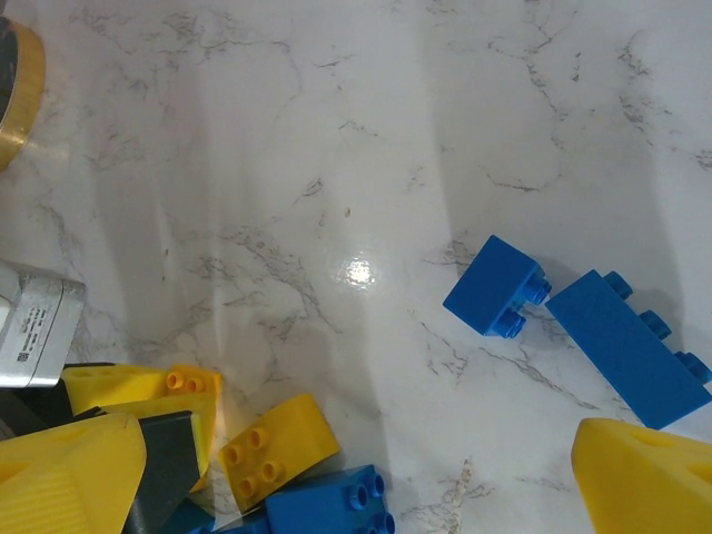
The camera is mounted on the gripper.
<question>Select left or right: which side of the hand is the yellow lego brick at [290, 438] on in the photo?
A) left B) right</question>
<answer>A</answer>
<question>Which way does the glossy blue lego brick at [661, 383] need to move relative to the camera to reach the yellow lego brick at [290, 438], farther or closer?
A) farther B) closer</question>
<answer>A</answer>
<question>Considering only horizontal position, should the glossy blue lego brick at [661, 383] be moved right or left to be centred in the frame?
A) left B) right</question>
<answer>A</answer>
